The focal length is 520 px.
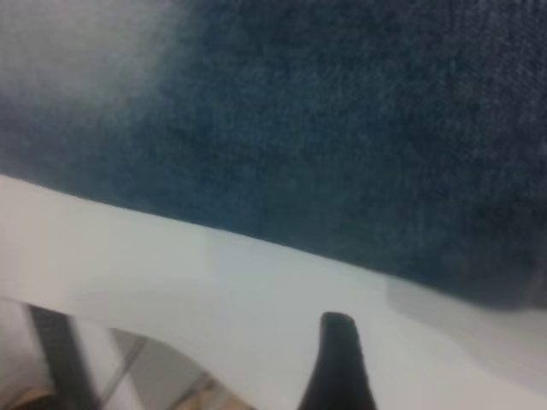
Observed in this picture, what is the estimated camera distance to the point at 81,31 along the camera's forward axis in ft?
0.633

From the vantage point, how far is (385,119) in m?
0.141

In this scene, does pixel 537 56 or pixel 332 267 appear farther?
pixel 332 267

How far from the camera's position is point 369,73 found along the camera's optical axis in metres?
0.139

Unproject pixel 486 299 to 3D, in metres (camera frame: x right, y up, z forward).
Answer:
(0.061, -0.025, 0.147)

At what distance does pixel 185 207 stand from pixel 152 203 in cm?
1.8

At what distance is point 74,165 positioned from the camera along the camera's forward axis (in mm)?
229

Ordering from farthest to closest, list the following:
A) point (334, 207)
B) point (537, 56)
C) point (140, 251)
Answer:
point (140, 251) > point (334, 207) > point (537, 56)

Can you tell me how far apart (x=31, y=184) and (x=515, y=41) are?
22.1 cm

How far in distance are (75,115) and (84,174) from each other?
0.027m

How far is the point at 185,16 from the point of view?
0.166 meters

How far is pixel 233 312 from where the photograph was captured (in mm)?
210

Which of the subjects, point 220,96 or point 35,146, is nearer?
point 220,96

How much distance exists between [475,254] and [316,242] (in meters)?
0.050

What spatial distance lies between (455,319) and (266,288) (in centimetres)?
6.9

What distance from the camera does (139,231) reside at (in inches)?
8.75

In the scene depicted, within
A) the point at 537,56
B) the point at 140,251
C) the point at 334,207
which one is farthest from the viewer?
the point at 140,251

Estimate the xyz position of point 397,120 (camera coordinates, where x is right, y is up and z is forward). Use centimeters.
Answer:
(3.4, 2.4, 14.0)

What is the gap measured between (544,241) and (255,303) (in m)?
0.106

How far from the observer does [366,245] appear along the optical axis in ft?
0.529

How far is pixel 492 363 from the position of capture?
6.10 inches

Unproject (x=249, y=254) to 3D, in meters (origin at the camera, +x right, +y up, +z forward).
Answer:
(-0.007, -0.017, 0.192)

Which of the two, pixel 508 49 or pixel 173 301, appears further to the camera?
pixel 173 301
